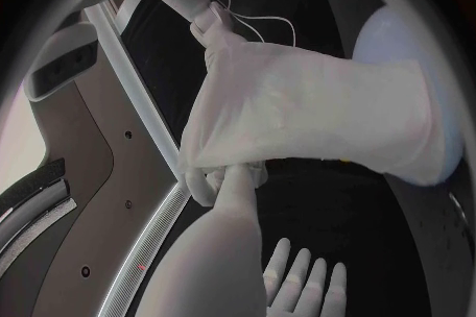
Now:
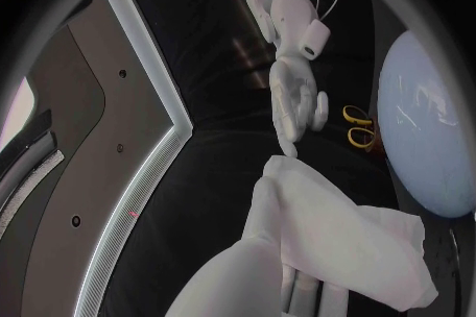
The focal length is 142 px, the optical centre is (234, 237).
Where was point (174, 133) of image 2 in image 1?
[179, 189]
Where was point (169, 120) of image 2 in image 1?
[173, 177]
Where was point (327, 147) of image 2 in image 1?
[322, 176]
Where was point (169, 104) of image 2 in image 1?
[172, 162]
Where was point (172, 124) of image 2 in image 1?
[176, 181]
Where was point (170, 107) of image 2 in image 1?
[173, 165]
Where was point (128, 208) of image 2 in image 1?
[137, 261]
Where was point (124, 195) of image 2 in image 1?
[133, 249]
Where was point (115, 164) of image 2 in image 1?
[124, 219]
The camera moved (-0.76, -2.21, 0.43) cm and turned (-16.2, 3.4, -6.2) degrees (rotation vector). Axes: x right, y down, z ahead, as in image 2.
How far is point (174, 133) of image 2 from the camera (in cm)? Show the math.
In image 1: (179, 189)
Lens distortion: too large to triangulate
Estimated depth ≈ 124.1 cm
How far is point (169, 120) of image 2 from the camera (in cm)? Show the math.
In image 1: (173, 177)
Lens distortion: too large to triangulate
Estimated depth ≈ 115.3 cm
